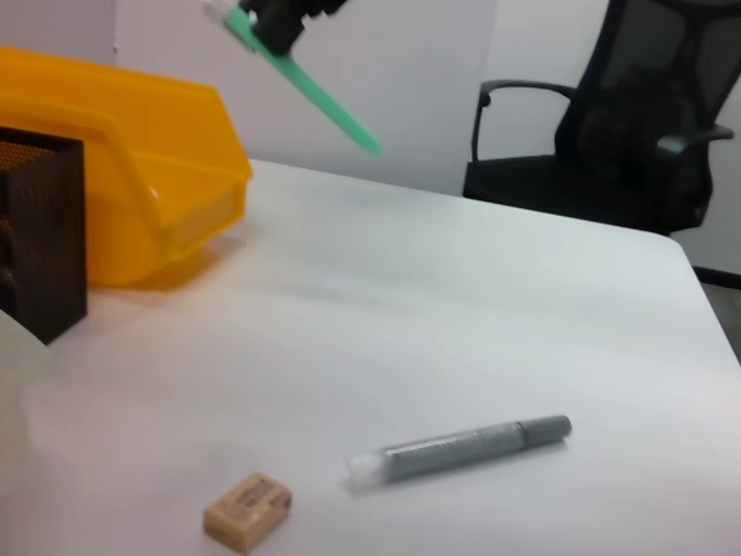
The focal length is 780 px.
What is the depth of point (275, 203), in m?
0.731
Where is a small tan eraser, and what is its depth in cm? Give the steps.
Location: (249, 511)
Edges: (228, 493), (269, 534)
Size in the image = sqrt((269 - 228)^2 + (534 - 493)^2) = 58 px
Real size: about 2.4 cm
Distance from the camera = focal length * real size / size in the image = 780 * 2.4 / 58 = 32.3 cm
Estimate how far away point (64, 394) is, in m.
0.401
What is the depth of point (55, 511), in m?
0.324
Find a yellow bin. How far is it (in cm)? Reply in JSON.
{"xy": [167, 161], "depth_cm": 60.3}
